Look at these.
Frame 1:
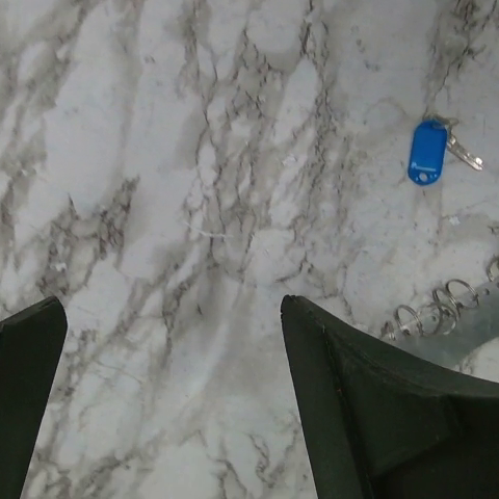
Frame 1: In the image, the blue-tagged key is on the right.
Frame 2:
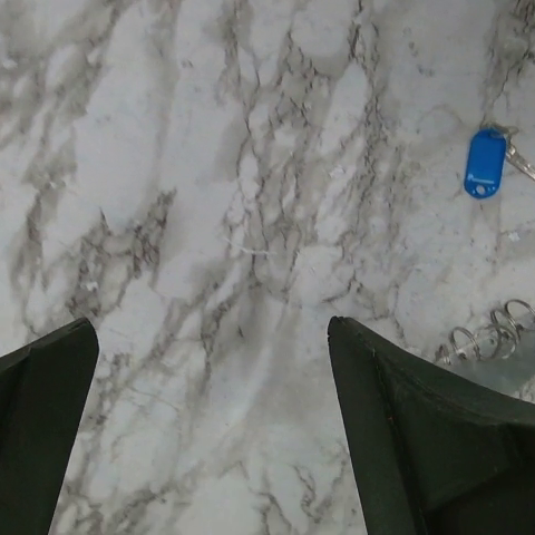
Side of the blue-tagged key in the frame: right.
